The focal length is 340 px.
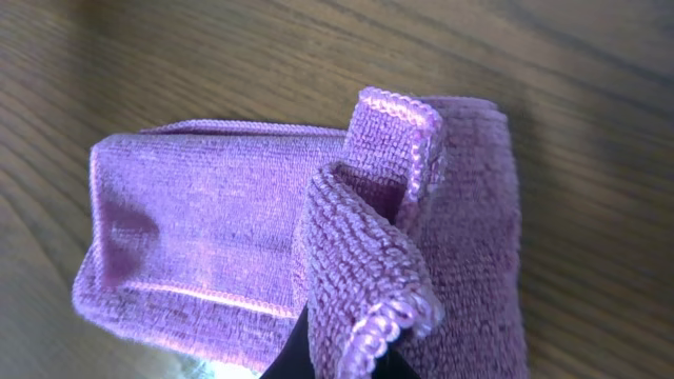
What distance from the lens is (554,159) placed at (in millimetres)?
147

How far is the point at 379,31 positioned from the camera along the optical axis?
0.180 meters

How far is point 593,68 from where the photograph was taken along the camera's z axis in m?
0.152

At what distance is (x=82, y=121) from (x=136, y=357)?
0.146m

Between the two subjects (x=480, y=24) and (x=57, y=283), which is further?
(x=57, y=283)

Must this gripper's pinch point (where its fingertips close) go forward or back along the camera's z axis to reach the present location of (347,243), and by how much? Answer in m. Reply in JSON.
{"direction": "back", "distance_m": 0.025}

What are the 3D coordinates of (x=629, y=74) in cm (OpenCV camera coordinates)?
(12.9, -5.0, 14.8)

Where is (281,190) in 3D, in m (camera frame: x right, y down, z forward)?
(-0.022, 0.001, 0.144)

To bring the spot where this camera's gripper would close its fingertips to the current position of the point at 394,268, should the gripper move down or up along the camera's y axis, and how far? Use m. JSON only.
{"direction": "up", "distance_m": 0.020}

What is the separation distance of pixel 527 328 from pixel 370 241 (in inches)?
4.23

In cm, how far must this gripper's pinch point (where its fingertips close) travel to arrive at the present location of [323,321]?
3.1

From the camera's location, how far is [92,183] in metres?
0.164

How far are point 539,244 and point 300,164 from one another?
0.105m

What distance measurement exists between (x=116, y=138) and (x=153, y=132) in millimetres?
27

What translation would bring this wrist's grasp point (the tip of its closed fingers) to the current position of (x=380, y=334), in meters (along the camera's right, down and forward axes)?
(0.008, -0.010, -0.038)

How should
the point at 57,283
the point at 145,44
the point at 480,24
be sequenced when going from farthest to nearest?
the point at 145,44
the point at 57,283
the point at 480,24

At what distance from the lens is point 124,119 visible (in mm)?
205

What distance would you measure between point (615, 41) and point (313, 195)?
6.41 inches

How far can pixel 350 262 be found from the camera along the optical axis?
0.067m

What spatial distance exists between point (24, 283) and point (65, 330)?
0.137 ft

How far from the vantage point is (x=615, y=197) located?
0.455 ft

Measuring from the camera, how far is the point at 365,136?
88mm

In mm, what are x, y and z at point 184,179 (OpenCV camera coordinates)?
(-68, -4, 155)

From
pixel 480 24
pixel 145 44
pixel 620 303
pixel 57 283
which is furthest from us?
pixel 145 44

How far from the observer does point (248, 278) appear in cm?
14.8

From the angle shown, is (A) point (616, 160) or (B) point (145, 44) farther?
(B) point (145, 44)

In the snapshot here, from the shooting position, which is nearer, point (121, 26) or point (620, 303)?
point (620, 303)
